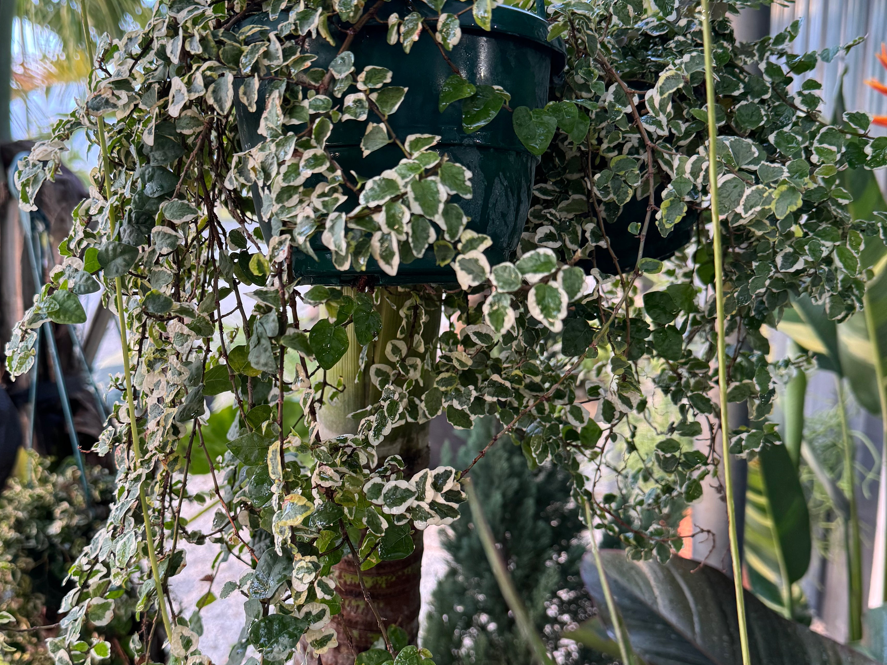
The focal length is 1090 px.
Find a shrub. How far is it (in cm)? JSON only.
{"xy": [538, 577], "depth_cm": 212.9}
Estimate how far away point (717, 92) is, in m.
0.788
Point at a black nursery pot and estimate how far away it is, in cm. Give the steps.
Position in the image: (420, 114)
Edge pixels: (325, 283), (523, 11)
Size in pixels = sqrt((523 - 325)^2 + (283 - 11)^2) = 336 px
Real size: about 21.5 cm
Depth = focal length * real size / size in pixels = 1090 * 21.5 / 336 = 69.7 cm
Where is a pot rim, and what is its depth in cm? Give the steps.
Position in the image: (468, 23)
Edge pixels: (233, 23), (549, 26)
Size in pixels = sqrt((549 - 233)^2 + (26 - 23)^2) = 316 px
Real size: about 20.1 cm
Depth = focal length * real size / size in pixels = 1090 * 20.1 / 316 = 69.3 cm
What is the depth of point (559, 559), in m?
2.169
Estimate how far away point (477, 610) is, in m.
2.096
